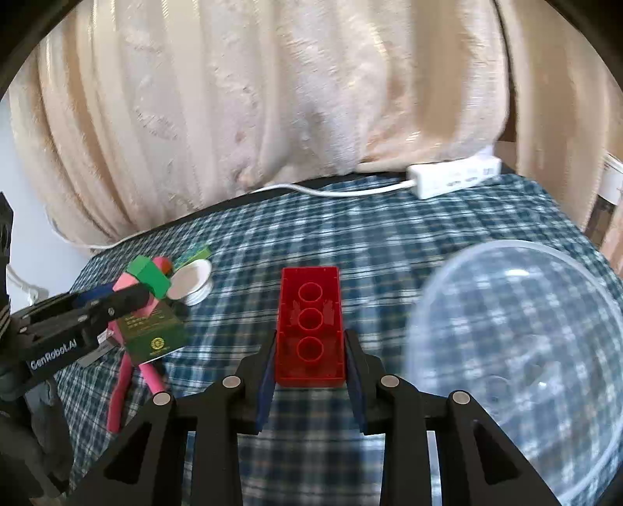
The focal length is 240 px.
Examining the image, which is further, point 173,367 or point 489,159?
point 489,159

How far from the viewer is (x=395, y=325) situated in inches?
7.17

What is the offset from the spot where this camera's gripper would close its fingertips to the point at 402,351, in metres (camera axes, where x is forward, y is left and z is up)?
(0.036, -0.066, -0.022)

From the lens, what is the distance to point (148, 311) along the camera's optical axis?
0.158 meters

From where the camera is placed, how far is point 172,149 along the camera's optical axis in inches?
14.24

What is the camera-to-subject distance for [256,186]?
1.416ft

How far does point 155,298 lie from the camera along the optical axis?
0.161m

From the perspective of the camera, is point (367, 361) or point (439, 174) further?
point (439, 174)

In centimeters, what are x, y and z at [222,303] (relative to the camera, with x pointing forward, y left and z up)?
(25.0, 9.9, -3.2)

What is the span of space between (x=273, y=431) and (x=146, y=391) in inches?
5.81

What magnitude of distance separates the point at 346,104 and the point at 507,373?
0.348m

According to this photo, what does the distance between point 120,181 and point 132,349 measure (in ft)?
1.552

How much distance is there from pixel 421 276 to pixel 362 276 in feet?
0.190

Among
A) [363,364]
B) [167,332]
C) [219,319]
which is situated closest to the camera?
[363,364]

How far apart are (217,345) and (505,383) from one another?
24.8 centimetres

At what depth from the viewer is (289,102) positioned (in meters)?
0.262

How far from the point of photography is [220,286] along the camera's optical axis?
0.271 m

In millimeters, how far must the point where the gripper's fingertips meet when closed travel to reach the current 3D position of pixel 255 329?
102

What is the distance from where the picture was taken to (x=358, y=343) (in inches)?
4.14

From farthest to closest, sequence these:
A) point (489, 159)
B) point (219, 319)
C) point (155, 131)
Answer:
point (155, 131), point (489, 159), point (219, 319)

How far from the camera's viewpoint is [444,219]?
0.263 meters

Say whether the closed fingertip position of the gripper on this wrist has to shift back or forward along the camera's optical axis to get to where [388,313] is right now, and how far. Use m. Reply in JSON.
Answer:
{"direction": "forward", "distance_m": 0.063}

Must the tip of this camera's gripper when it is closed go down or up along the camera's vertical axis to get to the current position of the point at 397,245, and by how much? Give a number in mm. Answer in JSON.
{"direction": "up", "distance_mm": 67}

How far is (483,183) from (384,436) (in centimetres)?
38.5

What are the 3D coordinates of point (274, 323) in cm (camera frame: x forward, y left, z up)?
(21.4, 3.5, -4.5)

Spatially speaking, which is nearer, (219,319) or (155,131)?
(219,319)

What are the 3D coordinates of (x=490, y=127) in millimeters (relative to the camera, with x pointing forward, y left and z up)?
(219, -247, 204)
